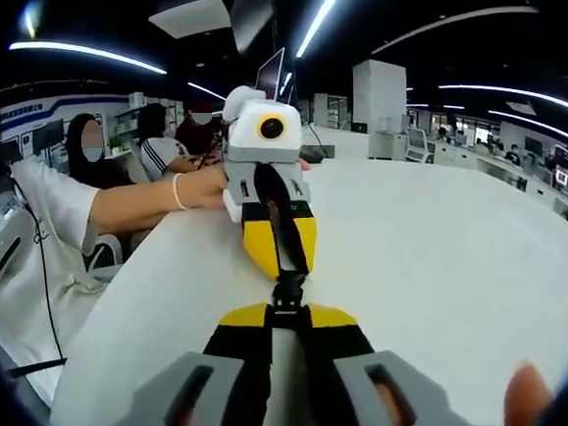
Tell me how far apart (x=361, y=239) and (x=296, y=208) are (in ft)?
0.275

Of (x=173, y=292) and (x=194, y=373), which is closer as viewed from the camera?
(x=194, y=373)

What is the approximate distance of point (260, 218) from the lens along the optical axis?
0.573 feet

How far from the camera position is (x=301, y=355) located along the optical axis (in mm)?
93

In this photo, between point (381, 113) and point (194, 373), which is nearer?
point (194, 373)

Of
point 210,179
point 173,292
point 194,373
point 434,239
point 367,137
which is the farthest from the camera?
point 367,137

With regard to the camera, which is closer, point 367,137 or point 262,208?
point 262,208

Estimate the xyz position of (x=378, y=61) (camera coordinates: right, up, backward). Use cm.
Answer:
(203.1, 334.3, -324.3)

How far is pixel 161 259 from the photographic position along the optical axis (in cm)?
18.4

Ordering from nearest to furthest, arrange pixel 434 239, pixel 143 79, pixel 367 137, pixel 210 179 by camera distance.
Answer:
1. pixel 434 239
2. pixel 210 179
3. pixel 367 137
4. pixel 143 79

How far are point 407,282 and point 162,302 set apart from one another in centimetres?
20.7

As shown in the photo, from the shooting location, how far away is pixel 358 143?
189.2cm

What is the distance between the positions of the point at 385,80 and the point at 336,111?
5.540 feet

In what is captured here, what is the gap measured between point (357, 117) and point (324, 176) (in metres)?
4.810

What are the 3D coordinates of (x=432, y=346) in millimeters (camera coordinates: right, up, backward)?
(98, -90, -88)

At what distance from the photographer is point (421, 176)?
18.62 inches

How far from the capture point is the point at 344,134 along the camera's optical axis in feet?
6.118

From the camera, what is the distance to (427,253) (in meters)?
0.182

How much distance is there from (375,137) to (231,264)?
4.551m

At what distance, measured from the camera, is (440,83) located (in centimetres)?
327.3

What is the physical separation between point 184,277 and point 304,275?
0.106 m

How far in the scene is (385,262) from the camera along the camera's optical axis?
0.177 metres

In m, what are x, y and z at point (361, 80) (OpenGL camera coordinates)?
(1.778, 3.087, -3.824)
